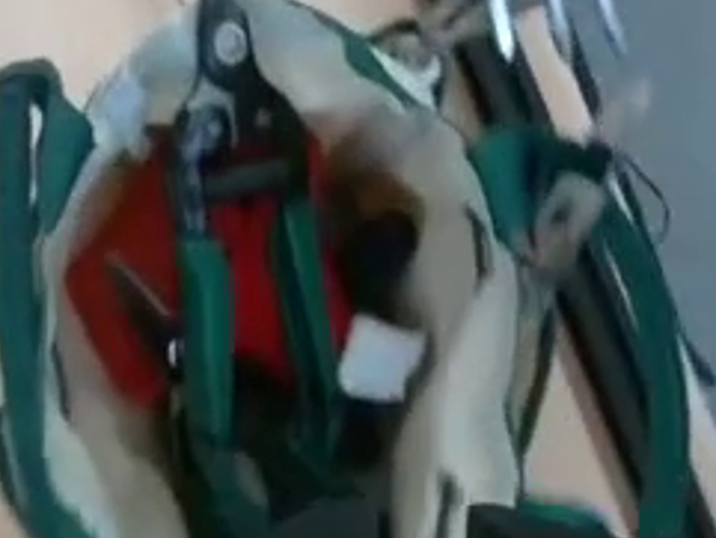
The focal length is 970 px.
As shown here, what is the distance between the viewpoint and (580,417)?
1.295 feet

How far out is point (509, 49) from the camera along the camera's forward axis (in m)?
0.39

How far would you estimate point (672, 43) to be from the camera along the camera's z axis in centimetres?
143.1

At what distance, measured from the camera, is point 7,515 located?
1.146ft

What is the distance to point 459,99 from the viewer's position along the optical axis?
0.41m

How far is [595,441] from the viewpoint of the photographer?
394mm
